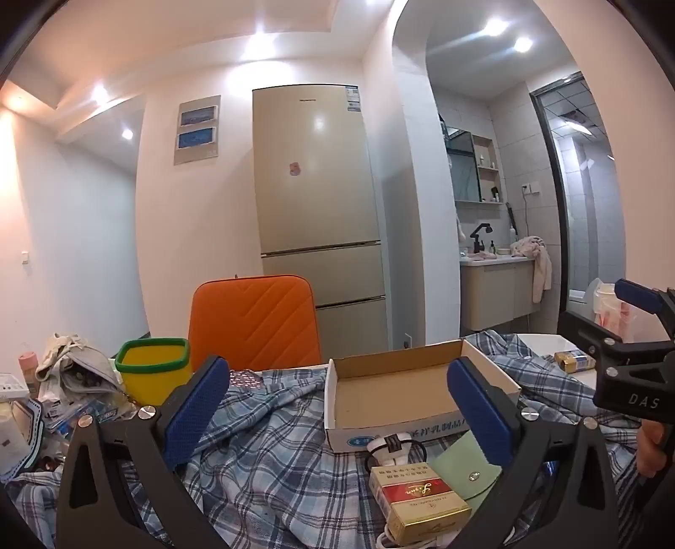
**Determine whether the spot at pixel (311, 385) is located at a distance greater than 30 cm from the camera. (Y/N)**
Y

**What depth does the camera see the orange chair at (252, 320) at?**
Estimated at 58.7 cm.

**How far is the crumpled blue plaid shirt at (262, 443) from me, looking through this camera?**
That's 25.7 cm.

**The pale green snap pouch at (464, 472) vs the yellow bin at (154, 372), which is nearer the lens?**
That's the pale green snap pouch.

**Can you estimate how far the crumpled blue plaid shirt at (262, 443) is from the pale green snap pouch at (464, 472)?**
Roughly 22.5 cm in a straight line.

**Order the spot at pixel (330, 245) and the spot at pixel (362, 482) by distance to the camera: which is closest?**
Closer: the spot at pixel (362, 482)

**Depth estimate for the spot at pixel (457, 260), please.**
129.5 cm or so.

